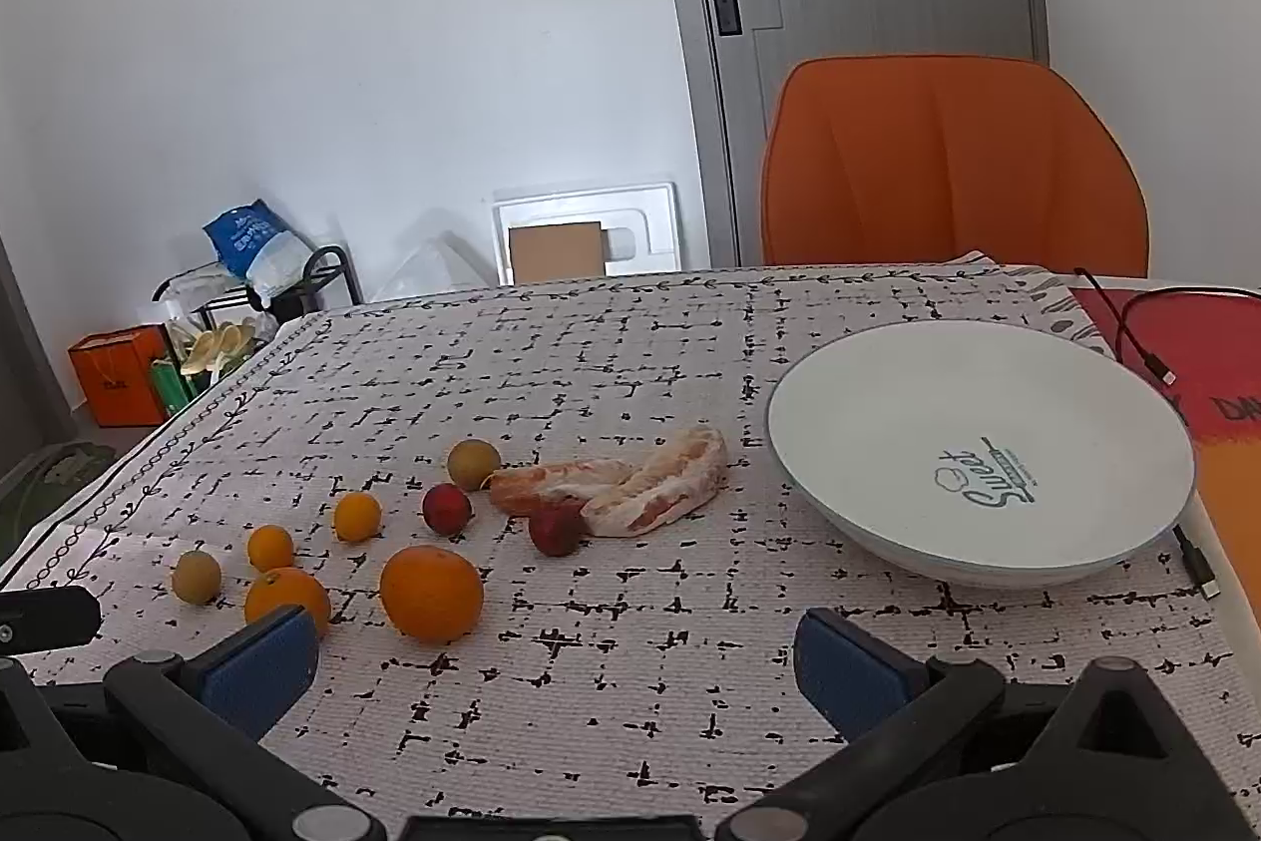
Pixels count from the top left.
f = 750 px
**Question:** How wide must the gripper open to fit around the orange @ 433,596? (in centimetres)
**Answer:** 4

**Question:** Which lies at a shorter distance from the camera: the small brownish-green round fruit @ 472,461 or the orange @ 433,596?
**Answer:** orange

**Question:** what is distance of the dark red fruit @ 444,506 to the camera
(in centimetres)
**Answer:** 35

